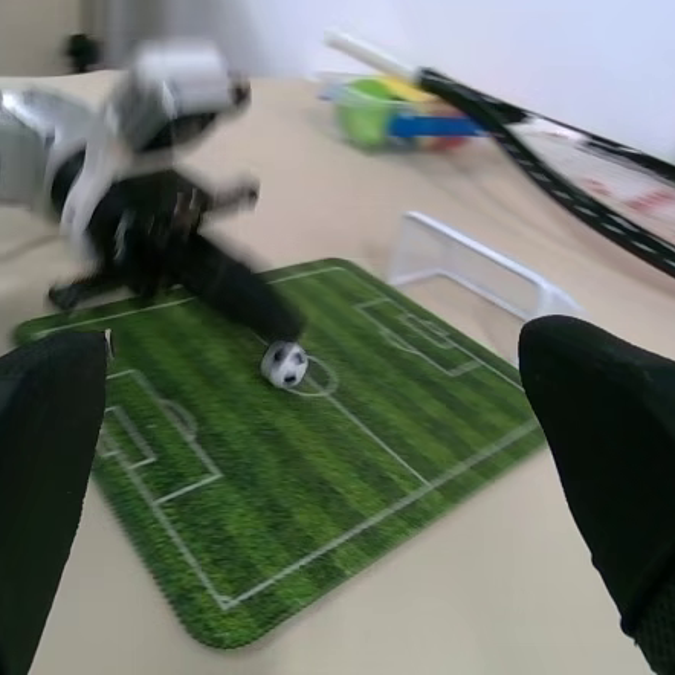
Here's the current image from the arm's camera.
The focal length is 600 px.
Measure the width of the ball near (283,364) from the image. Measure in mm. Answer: 22 millimeters
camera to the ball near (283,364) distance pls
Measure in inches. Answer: 11.2 inches
